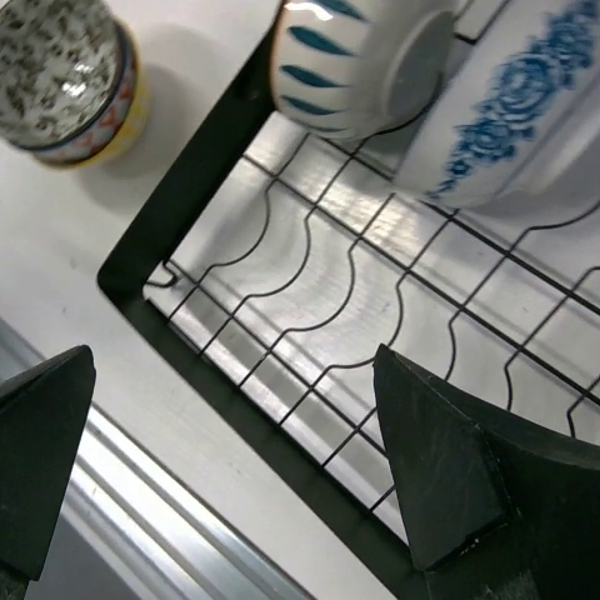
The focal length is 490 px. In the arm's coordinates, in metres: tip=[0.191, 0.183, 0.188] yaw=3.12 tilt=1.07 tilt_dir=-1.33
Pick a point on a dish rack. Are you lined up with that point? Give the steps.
Dish rack: at (276, 259)
Where the gripper would land if lowered vertically: (362, 360)
Error right in the picture ~ -0.056 m
Error up in the picture ~ 0.069 m
Picture right, in the arm's axes = (cos(yaw), sin(yaw)) = (cos(3.12), sin(3.12)) = (-1.000, 0.022)
Picture up, in the arm's axes = (-sin(yaw), cos(yaw)) = (-0.022, -1.000)
Move = error right * picture right + error up * picture up = -0.056 * (-1.000, 0.022) + 0.069 * (-0.022, -1.000) = (0.054, -0.070) m
Target = tip + move = (0.191, 0.183) + (0.054, -0.070) = (0.245, 0.113) m
Distance to move = sqrt(0.054**2 + (-0.070)**2) = 0.088 m
Lined up (within 0.02 m)? 0.088 >= 0.02, so no
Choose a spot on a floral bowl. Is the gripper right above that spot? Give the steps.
Floral bowl: at (543, 56)
Where the gripper would land if lowered vertically: (362, 360)
Error right in the picture ~ 0.095 m
Error up in the picture ~ 0.111 m
Picture right, in the arm's axes = (cos(yaw), sin(yaw)) = (cos(3.12), sin(3.12)) = (-1.000, 0.022)
Picture up, in the arm's axes = (-sin(yaw), cos(yaw)) = (-0.022, -1.000)
Move = error right * picture right + error up * picture up = 0.095 * (-1.000, 0.022) + 0.111 * (-0.022, -1.000) = (-0.097, -0.109) m
Target = tip + move = (0.191, 0.183) + (-0.097, -0.109) = (0.094, 0.074) m
Distance to move = sqrt((-0.097)**2 + (-0.109)**2) = 0.146 m
Lined up (within 0.02 m)? 0.146 >= 0.02, so no
